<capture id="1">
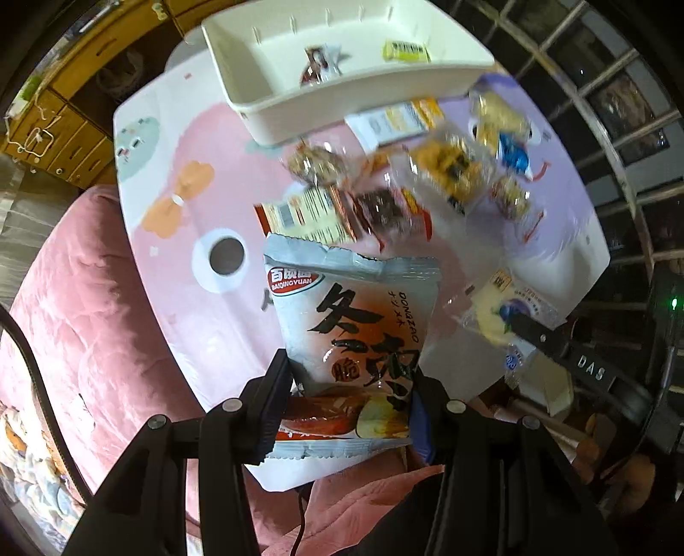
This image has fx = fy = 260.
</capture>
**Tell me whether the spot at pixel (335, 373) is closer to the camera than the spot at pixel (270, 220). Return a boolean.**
true

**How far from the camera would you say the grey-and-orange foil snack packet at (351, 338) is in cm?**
9.6

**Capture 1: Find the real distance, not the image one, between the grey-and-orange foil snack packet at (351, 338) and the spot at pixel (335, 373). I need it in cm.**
1.5

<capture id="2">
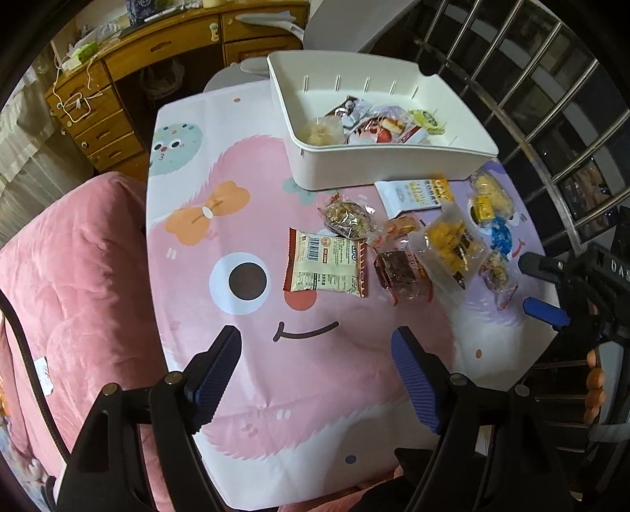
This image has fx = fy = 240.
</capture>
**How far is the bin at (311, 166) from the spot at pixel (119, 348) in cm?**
46.9

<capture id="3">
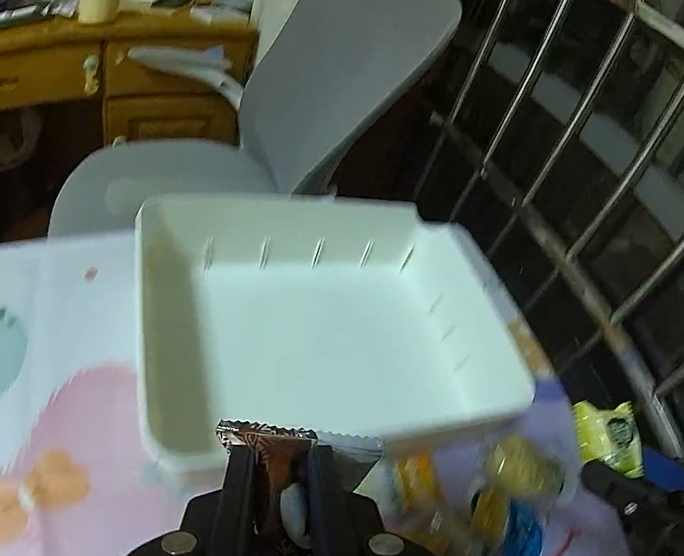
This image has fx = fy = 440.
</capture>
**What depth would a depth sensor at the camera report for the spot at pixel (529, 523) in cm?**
32.9

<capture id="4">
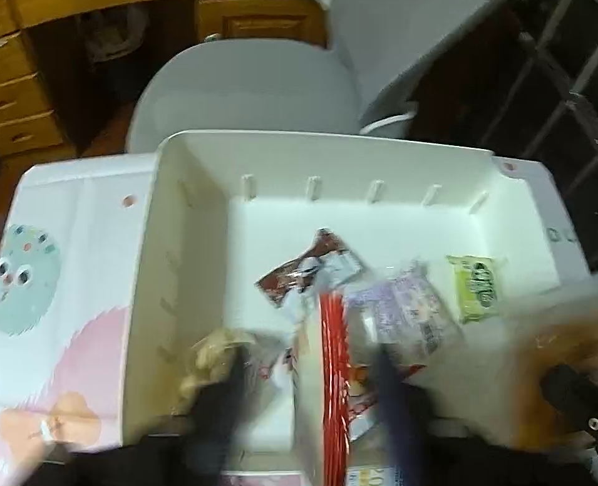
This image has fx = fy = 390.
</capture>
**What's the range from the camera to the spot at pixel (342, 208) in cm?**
37.0

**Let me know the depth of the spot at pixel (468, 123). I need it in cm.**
78.5

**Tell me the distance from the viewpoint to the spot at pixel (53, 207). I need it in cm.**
34.7

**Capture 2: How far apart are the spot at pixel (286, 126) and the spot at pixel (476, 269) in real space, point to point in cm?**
27.9

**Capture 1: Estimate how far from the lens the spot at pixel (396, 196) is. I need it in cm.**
25.0

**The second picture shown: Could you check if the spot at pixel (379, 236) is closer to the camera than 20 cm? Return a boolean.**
false

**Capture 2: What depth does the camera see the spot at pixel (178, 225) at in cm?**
26.1

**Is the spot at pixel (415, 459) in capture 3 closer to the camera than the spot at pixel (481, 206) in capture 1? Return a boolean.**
false

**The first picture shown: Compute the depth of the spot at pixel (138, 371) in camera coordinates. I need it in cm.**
38.3

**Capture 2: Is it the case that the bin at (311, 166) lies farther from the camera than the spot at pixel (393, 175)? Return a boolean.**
false

